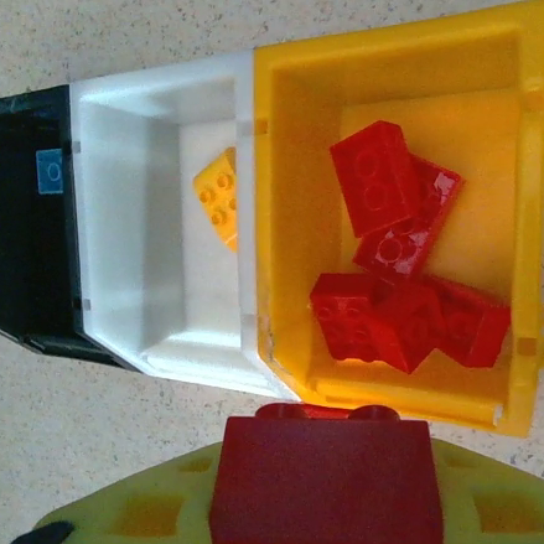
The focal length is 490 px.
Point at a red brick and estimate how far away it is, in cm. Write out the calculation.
Location: (325, 487)
Endpoints: (214, 491), (439, 491)
Size in pixels = 439 - 214 = 225 px
Real size ≈ 3.2 cm
Depth = focal length · real size / size in pixels = 490 · 3.2 / 225 = 7.0 cm
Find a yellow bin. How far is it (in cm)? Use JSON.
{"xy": [523, 233], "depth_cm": 17.7}
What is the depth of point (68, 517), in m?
0.07
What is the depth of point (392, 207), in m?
0.23
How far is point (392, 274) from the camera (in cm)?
25.1
